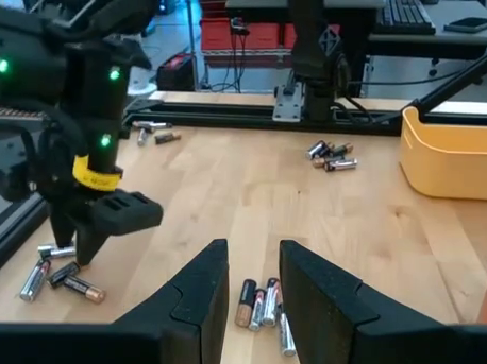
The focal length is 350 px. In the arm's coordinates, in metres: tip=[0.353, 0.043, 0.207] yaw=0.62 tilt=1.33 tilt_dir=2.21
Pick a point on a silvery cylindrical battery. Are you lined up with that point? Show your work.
Silvery cylindrical battery: pixel (37, 276)
Where the gripper would land if lowered straight down: below the picture
Gap right in the picture ≈ -0.230 m
Gap up in the picture ≈ 0.180 m
Picture right, in the arm's axes = (cos(yaw), sin(yaw)) = (cos(0.62), sin(0.62)) = (0.814, 0.581)
Picture up, in the arm's axes = (-sin(yaw), cos(yaw)) = (-0.581, 0.814)
Move = gap right · picture right + gap up · picture up = -0.230 · (0.814, 0.581) + 0.180 · (-0.581, 0.814) = (-0.292, 0.013) m
New position = tip + move = (0.353, 0.043) + (-0.292, 0.013) = (0.061, 0.056) m
Length of the move = √((-0.292)² + 0.013²) = 0.292 m
Lined up (within 0.02 m)? 0.292 ≥ 0.02, so no
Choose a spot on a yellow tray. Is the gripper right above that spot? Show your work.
Yellow tray: pixel (467, 162)
Where the gripper would land if lowered straight down: below the picture
Gap right in the picture ≈ 0.278 m
Gap up in the picture ≈ 0.296 m
Picture right, in the arm's axes = (cos(yaw), sin(yaw)) = (cos(0.62), sin(0.62)) = (0.814, 0.581)
Picture up, in the arm's axes = (-sin(yaw), cos(yaw)) = (-0.581, 0.814)
Move = gap right · picture right + gap up · picture up = 0.278 · (0.814, 0.581) + 0.296 · (-0.581, 0.814) = (0.054, 0.402) m
New position = tip + move = (0.353, 0.043) + (0.054, 0.402) = (0.407, 0.445) m
Length of the move = √(0.054² + 0.402²) = 0.406 m
Lined up (within 0.02 m)? 0.406 ≥ 0.02, so no
